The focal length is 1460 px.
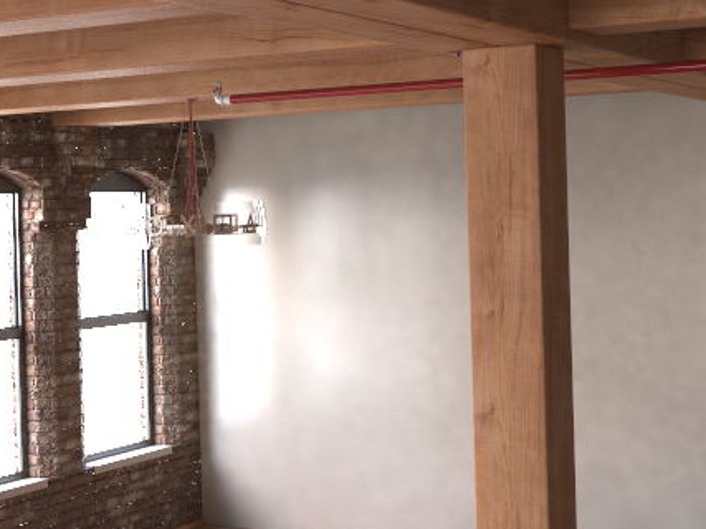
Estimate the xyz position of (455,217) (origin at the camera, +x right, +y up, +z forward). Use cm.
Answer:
(74, 34, 1062)

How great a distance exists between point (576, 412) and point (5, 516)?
12.9 ft

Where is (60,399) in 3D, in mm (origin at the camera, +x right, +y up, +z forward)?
(-2052, -942, 10286)

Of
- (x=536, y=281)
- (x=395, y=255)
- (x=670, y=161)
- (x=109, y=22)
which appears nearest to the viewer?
(x=109, y=22)

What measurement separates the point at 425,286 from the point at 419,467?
1.33m

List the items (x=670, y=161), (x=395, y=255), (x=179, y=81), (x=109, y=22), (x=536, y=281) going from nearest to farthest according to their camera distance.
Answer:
(x=109, y=22)
(x=536, y=281)
(x=179, y=81)
(x=670, y=161)
(x=395, y=255)

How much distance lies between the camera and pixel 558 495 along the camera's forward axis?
17.9ft

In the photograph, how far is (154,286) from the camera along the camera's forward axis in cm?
1145

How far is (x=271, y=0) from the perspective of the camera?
402 centimetres

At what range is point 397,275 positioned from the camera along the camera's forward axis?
10.9 metres

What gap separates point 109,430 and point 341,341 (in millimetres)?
1866

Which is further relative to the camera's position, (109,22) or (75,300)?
(75,300)

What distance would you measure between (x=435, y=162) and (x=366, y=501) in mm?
2607

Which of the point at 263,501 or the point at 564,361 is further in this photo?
the point at 263,501

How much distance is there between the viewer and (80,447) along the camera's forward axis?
412 inches

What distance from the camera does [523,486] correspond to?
17.7 feet

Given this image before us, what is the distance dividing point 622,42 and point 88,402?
6.18 m

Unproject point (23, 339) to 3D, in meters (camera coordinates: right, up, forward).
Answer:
(-2.29, -0.52, 10.19)

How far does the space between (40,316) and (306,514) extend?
105 inches

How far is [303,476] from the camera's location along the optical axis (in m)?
11.3

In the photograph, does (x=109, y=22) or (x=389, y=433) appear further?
(x=389, y=433)

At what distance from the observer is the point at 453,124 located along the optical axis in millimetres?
10591

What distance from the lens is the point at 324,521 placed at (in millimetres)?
11274
